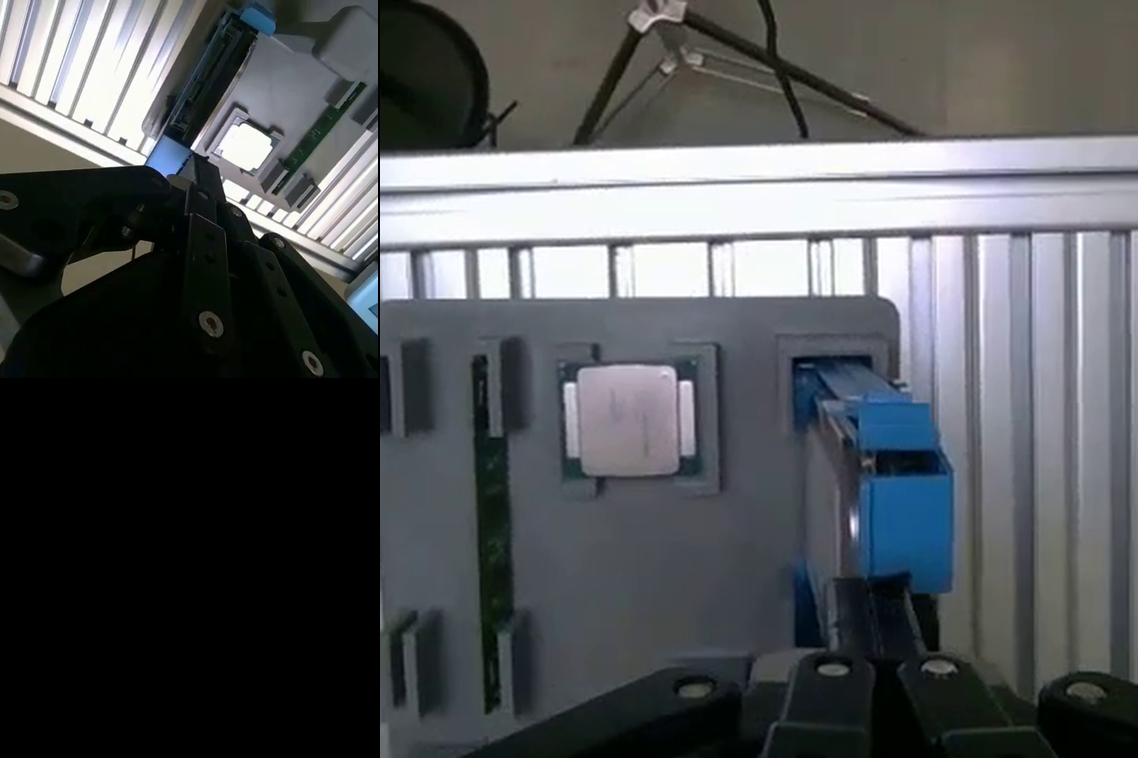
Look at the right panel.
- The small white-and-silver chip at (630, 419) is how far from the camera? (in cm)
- Its depth is about 32.2 cm.
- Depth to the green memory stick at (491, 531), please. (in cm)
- It's 33.2 cm away.
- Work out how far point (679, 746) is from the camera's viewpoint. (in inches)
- Roughly 4.0 in.
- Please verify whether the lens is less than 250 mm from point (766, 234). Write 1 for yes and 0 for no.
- 0
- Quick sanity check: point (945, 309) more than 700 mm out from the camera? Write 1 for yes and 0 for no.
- 0
